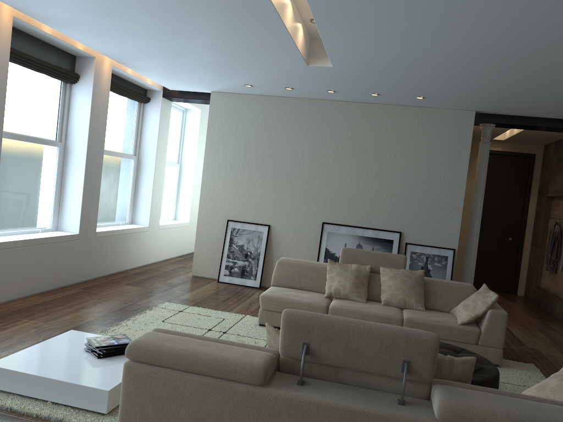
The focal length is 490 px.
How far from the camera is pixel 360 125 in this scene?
7.32m

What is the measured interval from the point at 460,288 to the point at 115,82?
223 inches

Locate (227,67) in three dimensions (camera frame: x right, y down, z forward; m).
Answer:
(-0.67, -1.79, 6.10)

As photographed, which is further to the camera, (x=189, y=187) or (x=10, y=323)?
(x=189, y=187)

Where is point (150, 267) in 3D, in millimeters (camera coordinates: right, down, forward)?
(-2212, 960, 8224)

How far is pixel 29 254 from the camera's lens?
18.3 feet

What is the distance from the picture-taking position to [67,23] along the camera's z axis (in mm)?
4986

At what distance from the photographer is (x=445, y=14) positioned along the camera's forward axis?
3.63 metres

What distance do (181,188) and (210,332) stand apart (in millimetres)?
5556

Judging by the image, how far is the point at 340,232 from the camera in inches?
291

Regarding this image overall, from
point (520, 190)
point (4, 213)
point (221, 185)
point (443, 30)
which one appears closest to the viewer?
point (443, 30)

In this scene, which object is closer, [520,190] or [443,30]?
[443,30]

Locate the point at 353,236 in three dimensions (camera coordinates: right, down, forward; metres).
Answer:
(1.08, 0.38, 7.34)

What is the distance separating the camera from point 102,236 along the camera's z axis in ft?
23.0

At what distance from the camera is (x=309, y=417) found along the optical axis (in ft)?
7.59

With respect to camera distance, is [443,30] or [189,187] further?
[189,187]

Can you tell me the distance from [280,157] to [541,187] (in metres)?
5.30

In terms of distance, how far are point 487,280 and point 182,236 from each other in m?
6.21

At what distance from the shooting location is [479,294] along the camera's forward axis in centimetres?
520

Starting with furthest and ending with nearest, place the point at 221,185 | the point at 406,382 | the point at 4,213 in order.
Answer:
1. the point at 221,185
2. the point at 4,213
3. the point at 406,382

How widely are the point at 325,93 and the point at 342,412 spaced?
5.37 metres

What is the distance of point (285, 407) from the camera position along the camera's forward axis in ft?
7.66

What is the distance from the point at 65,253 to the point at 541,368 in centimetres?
571
